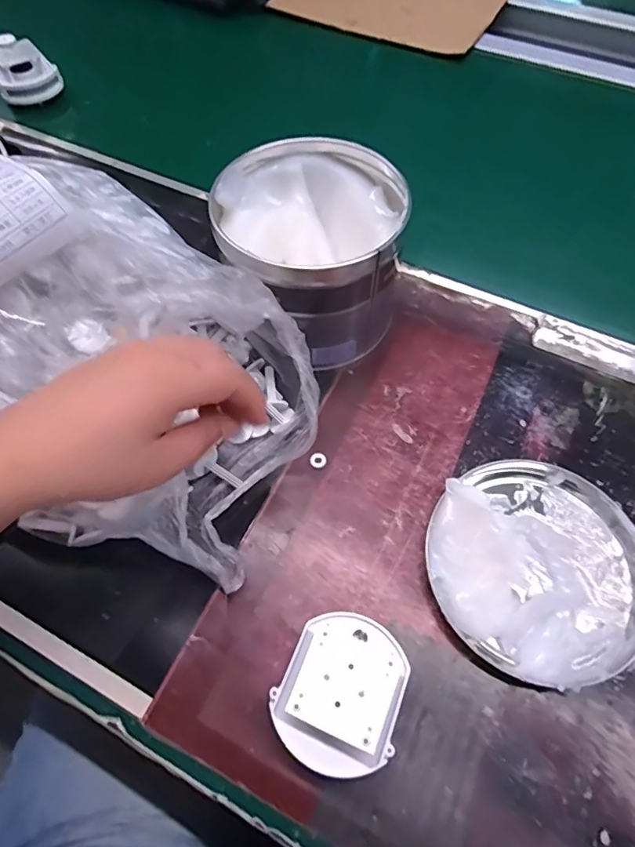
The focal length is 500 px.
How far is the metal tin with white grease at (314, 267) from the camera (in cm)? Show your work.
Endpoints: (317, 136), (317, 371)
Actual span ≈ 17.0 cm
Apparent span = 371 - 136 = 235 px
Depth = focal length * actual span / apparent span = 500 * 17.0 / 235 = 36.2 cm
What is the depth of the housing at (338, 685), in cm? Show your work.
Endpoints: (338, 612), (338, 779)
Actual span ≈ 8.4 cm
Apparent span = 779 - 612 = 167 px
Depth = focal length * actual span / apparent span = 500 * 8.4 / 167 = 25.1 cm
